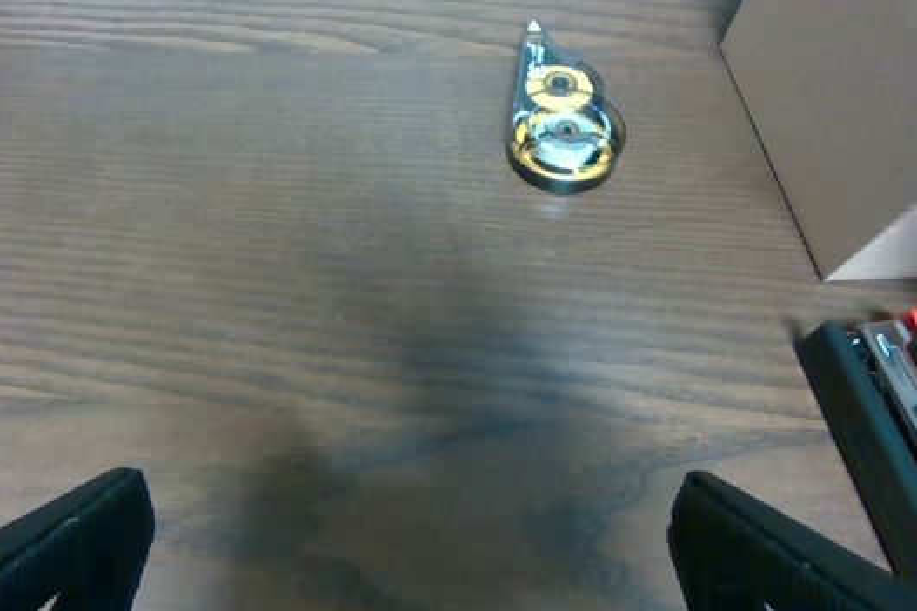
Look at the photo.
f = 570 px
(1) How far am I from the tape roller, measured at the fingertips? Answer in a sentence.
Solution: The separation between the fingertips and the tape roller measures 17.8 centimeters.
